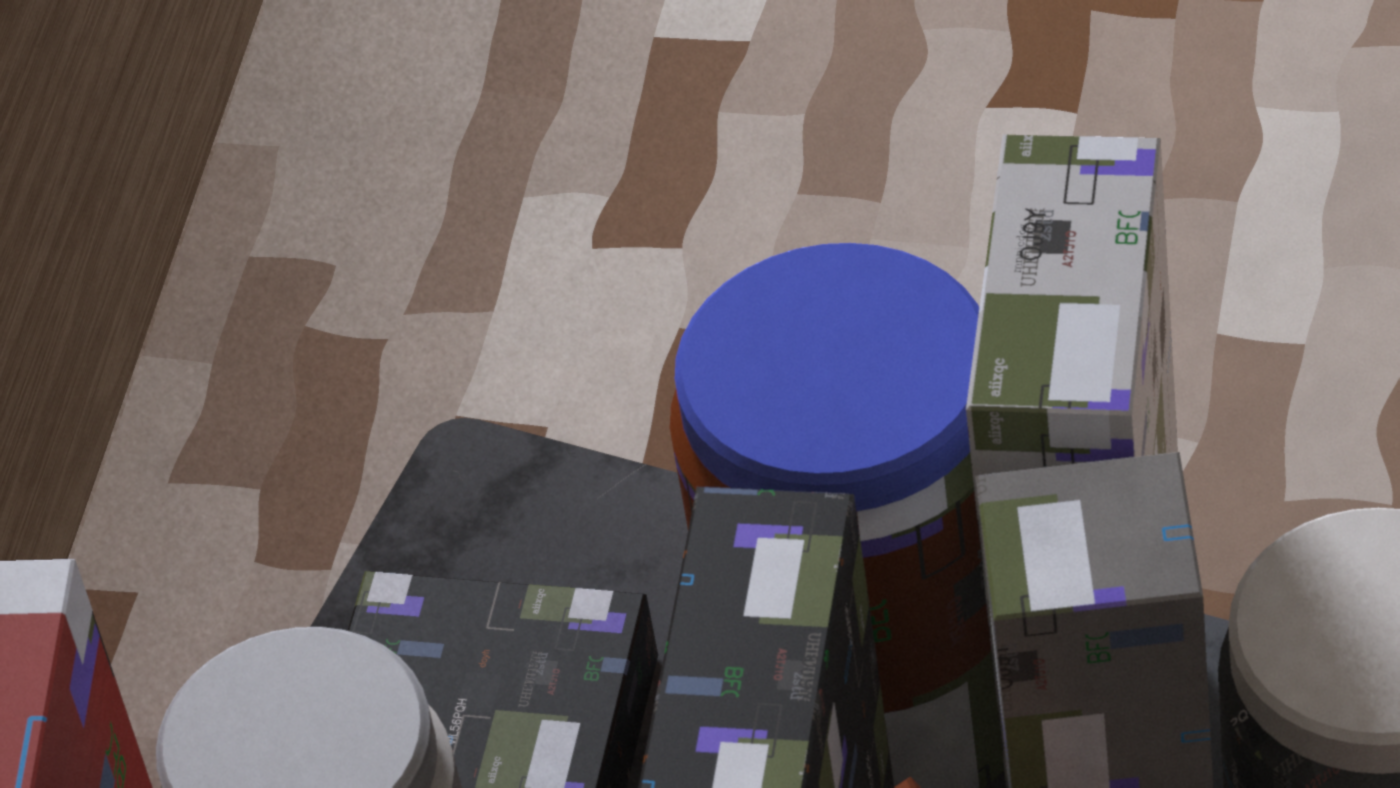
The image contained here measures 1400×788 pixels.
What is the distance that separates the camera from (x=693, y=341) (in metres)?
1.15

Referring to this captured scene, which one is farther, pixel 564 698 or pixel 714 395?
pixel 564 698

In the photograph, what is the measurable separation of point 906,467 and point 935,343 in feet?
0.12

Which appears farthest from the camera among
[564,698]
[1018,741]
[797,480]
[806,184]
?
[806,184]

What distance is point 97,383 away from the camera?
7.221 ft

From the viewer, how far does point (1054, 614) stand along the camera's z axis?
1012mm

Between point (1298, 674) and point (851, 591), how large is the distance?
110 mm

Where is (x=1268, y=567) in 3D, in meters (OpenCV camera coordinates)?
(0.134, 0.041, 1.115)

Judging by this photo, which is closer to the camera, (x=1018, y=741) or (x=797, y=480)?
(x=1018, y=741)

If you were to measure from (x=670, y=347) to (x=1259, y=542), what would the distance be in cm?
18.0

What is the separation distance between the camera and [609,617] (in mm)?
1237

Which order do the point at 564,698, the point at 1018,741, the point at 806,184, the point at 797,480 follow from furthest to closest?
the point at 806,184
the point at 564,698
the point at 797,480
the point at 1018,741

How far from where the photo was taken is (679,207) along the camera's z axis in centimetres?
136.9

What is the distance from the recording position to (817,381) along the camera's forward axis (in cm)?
113.2

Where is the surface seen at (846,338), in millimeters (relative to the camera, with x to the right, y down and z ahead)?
(35, -13, 1140)

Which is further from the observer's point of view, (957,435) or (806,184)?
(806,184)

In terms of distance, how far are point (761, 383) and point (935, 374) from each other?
42 mm

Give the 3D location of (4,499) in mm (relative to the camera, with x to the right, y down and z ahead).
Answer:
(-307, 47, 2091)

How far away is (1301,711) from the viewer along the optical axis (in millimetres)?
1087

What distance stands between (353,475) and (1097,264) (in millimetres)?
309

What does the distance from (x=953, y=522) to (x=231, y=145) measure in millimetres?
353

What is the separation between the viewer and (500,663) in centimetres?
123.1

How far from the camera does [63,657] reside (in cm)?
109.4
